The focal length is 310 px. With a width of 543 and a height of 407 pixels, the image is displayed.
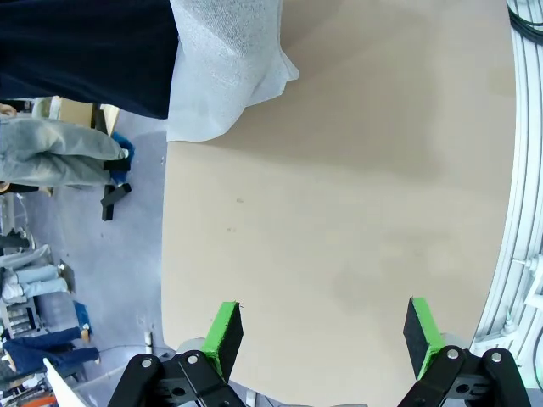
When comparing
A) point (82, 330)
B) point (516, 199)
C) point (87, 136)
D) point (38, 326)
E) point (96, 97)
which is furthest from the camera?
point (38, 326)

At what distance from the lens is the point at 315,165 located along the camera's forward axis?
0.437 metres

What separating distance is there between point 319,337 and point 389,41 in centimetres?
45.8

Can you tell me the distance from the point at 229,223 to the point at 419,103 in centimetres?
35.3

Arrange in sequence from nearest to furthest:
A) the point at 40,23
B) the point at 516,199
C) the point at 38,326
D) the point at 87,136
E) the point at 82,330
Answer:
the point at 40,23 → the point at 516,199 → the point at 87,136 → the point at 82,330 → the point at 38,326

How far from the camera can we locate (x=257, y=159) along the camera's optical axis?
482 mm

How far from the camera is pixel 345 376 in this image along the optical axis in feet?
1.451

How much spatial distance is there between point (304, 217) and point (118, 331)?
2.566m

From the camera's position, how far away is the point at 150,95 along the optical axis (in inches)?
22.77

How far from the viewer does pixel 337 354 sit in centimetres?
44.7

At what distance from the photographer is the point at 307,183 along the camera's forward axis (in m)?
0.446

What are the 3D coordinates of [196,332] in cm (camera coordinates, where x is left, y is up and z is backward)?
(15.5, -26.0, -59.1)

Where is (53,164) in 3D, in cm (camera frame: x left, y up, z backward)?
(130.9, 25.9, -151.6)

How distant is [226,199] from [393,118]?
11.66 inches

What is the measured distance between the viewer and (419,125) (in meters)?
0.361

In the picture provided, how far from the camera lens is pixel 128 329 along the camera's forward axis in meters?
2.234

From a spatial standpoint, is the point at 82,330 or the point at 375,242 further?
the point at 82,330

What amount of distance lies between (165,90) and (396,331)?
2.067 feet

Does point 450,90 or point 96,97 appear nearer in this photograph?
point 450,90

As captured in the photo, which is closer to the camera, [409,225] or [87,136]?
[409,225]

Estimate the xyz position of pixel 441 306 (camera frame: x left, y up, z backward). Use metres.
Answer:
(-0.236, -0.136, -0.364)

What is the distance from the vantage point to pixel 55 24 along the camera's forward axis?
34.7cm

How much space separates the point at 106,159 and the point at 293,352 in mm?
1827
